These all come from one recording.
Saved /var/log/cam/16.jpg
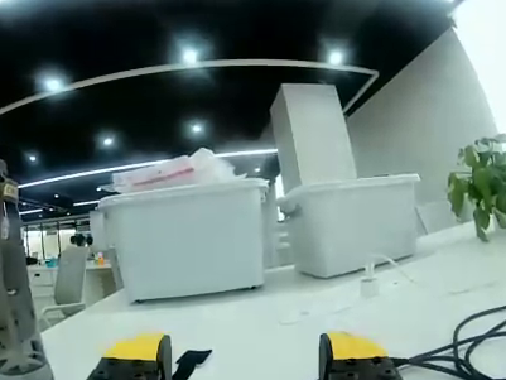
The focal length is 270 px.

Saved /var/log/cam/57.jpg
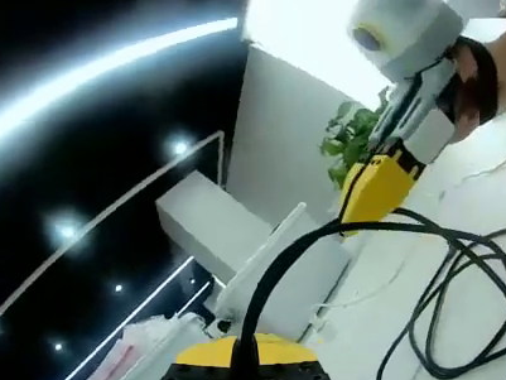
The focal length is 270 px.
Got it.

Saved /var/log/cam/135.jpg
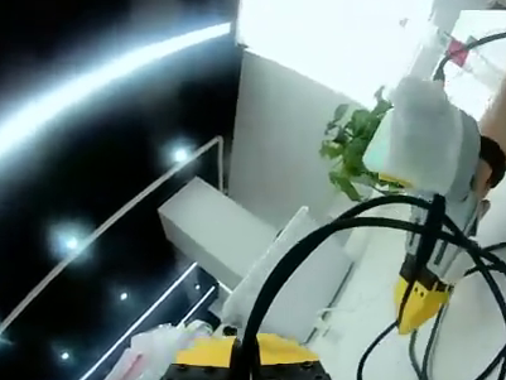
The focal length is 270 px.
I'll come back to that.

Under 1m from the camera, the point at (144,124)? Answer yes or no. no
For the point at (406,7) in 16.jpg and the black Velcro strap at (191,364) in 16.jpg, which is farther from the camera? the point at (406,7) in 16.jpg
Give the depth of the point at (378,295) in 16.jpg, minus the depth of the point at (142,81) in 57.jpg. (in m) -1.87m
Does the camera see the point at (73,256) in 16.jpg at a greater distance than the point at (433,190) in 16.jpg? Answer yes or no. no
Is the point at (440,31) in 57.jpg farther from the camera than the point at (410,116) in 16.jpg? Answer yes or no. no
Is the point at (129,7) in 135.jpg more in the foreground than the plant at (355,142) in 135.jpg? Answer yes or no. no
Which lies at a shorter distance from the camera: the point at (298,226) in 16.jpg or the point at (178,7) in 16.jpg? the point at (298,226) in 16.jpg
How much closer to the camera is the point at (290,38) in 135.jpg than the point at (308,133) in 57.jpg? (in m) 0.64m
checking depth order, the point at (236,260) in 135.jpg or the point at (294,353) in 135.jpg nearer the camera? the point at (294,353) in 135.jpg
